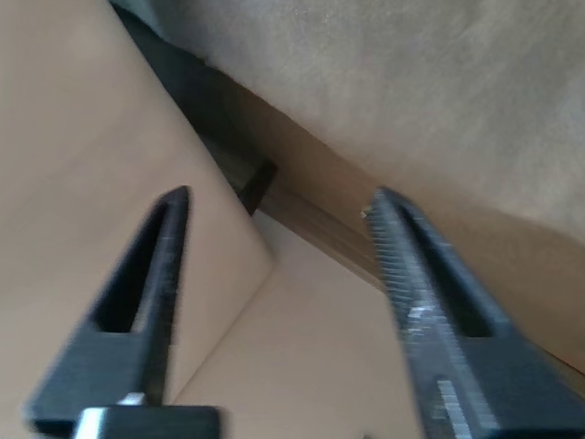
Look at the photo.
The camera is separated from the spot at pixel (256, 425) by 78.5 centimeters.
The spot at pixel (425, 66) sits 36.7 centimeters from the camera.
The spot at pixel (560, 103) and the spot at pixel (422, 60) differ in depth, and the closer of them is the spot at pixel (560, 103).
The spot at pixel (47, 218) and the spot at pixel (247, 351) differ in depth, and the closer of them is the spot at pixel (47, 218).
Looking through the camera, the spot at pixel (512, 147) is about 38.2 centimeters away.
